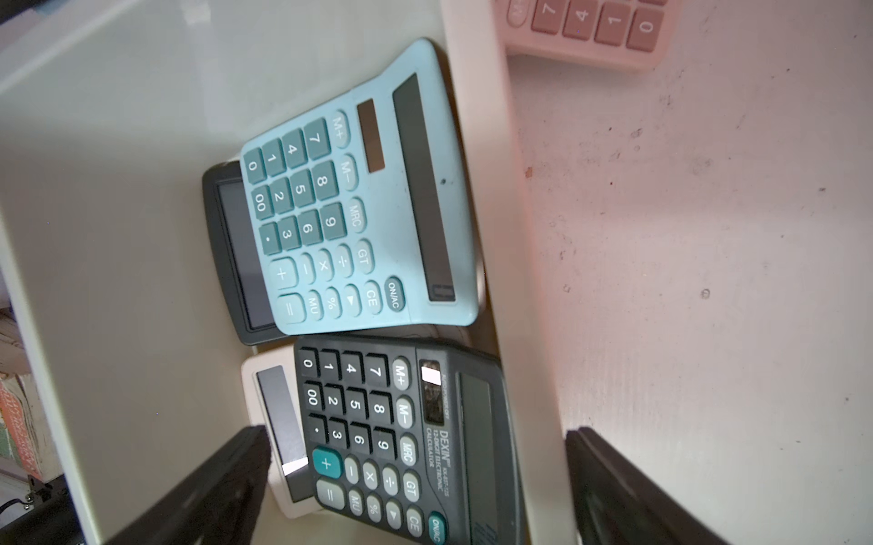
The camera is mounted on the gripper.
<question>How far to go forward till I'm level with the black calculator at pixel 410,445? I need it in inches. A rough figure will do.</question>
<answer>Approximately 2 inches.</answer>
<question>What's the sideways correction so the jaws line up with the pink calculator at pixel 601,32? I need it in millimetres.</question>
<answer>About 98 millimetres right, I think.</answer>
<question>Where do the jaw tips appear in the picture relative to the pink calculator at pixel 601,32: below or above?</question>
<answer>The jaw tips appear below the pink calculator at pixel 601,32 in the picture.</answer>
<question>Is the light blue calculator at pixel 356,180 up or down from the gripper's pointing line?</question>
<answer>It's up.</answer>
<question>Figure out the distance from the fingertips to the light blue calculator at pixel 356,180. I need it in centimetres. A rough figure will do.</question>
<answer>Distance is 12 centimetres.</answer>
